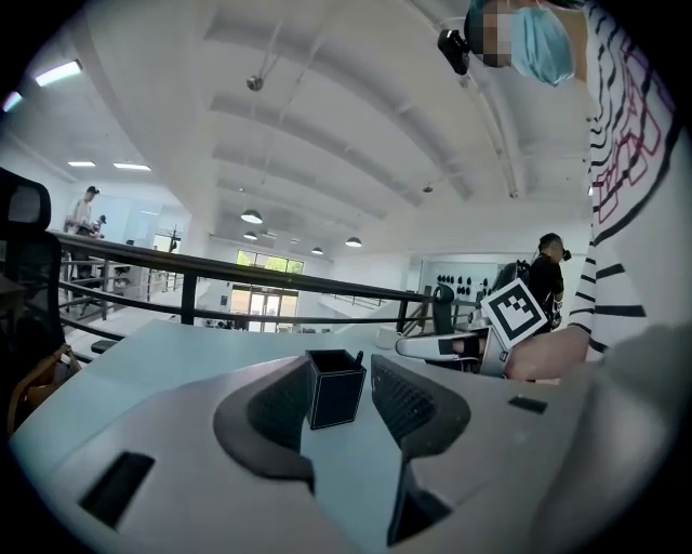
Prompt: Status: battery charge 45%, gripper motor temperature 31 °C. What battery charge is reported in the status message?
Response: 45%

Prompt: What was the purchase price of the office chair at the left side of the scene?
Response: The photo cannot show its price.

Prompt: The point at 335,392 — depth? Use a full sentence.
Response: The range from the camera to the point at 335,392 is 0.24 m.

Prompt: Could you work out the distance between point 452,351 and the point at 335,392? Use a full sentence.
Response: Between point 452,351 and the point at 335,392, the distance is 0.19 m.

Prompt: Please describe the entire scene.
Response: A gripper with dark textured jaws is positioned around a small black open-topped box on a pale table, beside a person in a striped top and a face mask. A black-and-white square marker is visible near that person's arm. Behind the table, a dark railing overlooks a spacious white hall with hanging lamps, and other people are present in the background.

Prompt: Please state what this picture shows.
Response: The picture shows a wide-angle view from a gripper whose dark jaws are on either side of a small black open-topped box on a pale table, with people and a bright indoor hall beyond.

Prompt: Distance of point 348,250 from the lens? Use a full sentence.
Response: The distance between the lens and point 348,250 is 7.47 m.

Prompt: Could you work out the distance between point 452,355 and point 348,250? Use a full sentence.
Response: From point 452,355 to point 348,250 it is 7.41 m.

